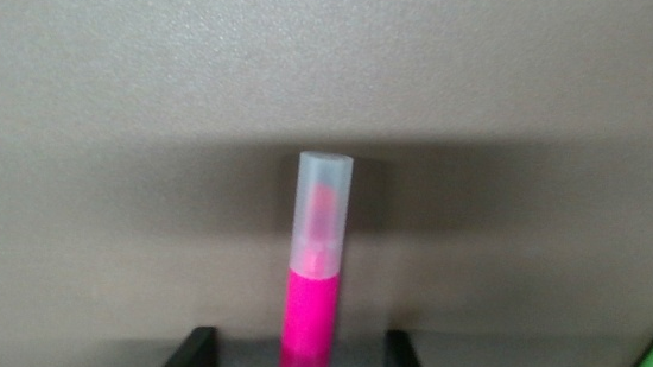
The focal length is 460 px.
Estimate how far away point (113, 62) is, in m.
0.132
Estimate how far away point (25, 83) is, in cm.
13.3
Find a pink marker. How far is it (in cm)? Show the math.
Position in the image: (315, 291)
Edge pixels: (284, 303), (336, 309)
Size in the image = √((336 − 284)² + (309 − 303)²) = 52 px
Real size ≈ 1.6 cm
Depth = focal length × real size ÷ size in the image = 460 × 1.6 ÷ 52 = 14.2 cm
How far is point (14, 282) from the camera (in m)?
0.146
